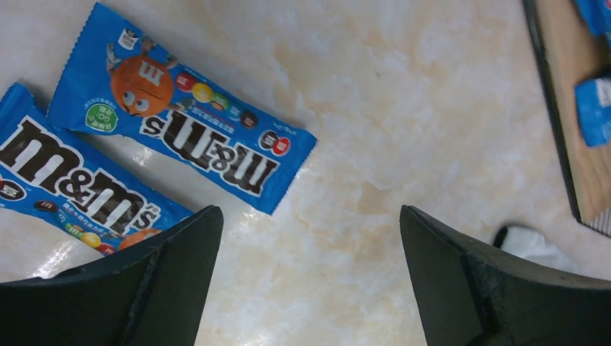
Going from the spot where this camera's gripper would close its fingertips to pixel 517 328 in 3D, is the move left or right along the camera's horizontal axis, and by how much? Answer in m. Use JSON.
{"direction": "right", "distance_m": 0.044}

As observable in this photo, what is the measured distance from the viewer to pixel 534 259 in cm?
32.8

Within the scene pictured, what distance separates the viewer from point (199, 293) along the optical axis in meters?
0.119

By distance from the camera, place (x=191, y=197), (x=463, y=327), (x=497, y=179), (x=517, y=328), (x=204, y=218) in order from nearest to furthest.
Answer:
(x=517, y=328) → (x=463, y=327) → (x=204, y=218) → (x=191, y=197) → (x=497, y=179)

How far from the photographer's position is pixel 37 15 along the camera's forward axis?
15.3 cm

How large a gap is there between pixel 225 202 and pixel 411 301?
23.2cm

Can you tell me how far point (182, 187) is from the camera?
0.208 m

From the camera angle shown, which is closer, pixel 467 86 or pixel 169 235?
pixel 169 235

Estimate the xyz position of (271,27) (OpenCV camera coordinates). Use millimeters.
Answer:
(-24, -88, 187)

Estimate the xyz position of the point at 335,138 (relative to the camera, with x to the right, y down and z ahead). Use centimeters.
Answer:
(1.8, -2.6, 22.9)

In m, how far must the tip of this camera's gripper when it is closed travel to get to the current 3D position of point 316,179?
0.090

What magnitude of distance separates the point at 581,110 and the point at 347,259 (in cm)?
24.2

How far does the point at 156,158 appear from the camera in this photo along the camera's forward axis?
0.644ft

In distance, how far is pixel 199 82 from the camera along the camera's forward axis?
0.174m

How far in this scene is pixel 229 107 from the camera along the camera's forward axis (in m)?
0.181

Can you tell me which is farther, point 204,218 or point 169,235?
point 204,218

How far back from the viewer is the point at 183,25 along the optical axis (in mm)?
173

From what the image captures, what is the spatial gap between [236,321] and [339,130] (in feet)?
0.609

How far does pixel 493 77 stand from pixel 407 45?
0.088 meters

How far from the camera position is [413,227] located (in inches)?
5.13

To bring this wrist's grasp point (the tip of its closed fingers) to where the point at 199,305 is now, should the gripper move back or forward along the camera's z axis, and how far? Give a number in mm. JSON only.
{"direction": "back", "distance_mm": 30}

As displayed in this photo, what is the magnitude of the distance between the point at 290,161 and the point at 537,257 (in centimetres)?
29.8

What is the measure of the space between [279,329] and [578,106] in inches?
13.05

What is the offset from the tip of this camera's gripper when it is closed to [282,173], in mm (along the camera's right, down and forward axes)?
(-19, -19, 63)

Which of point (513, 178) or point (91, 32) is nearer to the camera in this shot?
point (91, 32)

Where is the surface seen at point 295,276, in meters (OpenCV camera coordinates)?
(-0.013, 0.089, 0.269)

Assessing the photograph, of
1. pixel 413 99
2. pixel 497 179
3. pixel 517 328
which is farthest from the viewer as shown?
pixel 497 179
